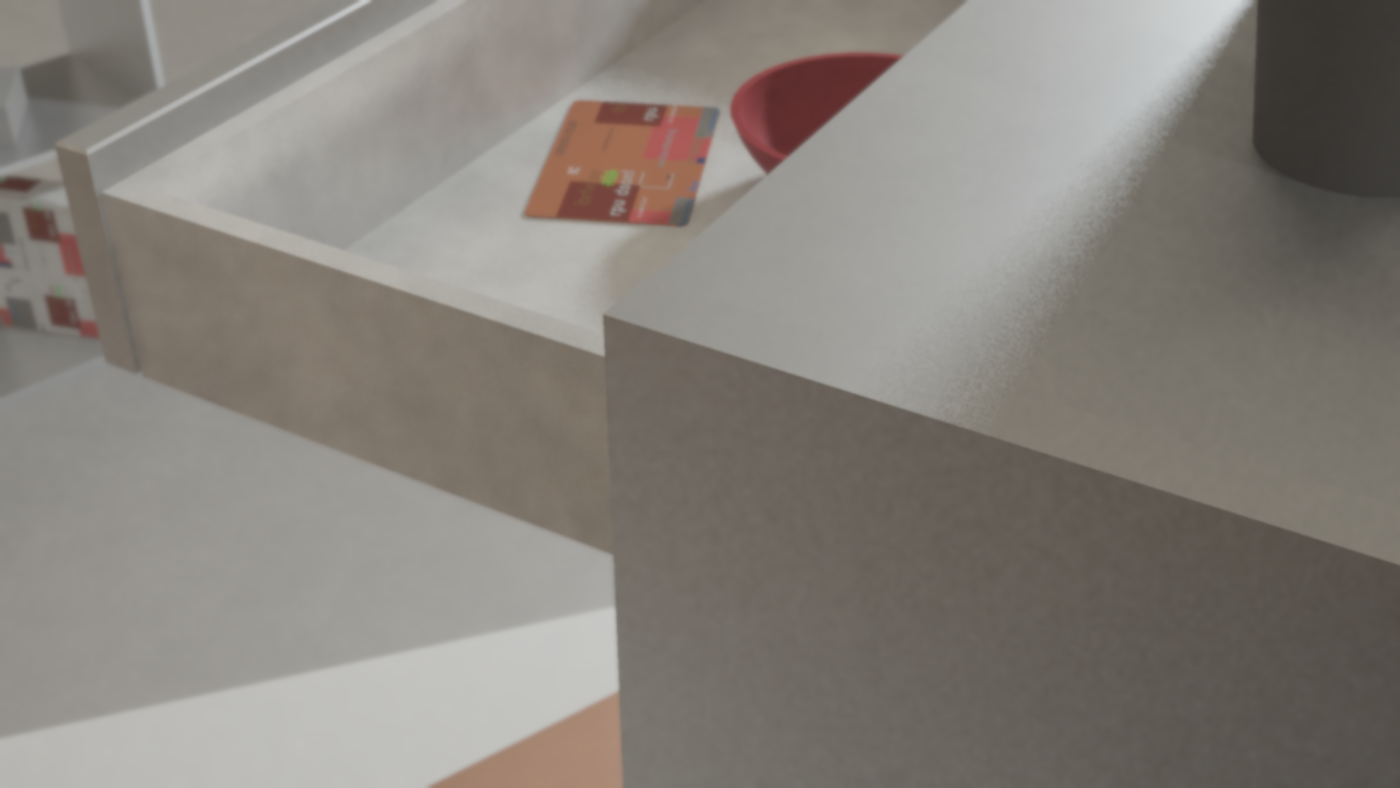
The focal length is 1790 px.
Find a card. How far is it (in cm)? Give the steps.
Pixel: (625, 163)
Opposite edges: (548, 157), (704, 167)
Apparent size = sqrt((704 - 548)^2 + (167 - 157)^2) = 156 px
True size ≈ 5.4 cm
Distance from the camera = focal length * true size / apparent size = 1790 * 5.4 / 156 = 62.0 cm
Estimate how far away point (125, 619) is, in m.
2.03
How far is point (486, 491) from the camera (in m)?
0.46
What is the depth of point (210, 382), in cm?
49.7
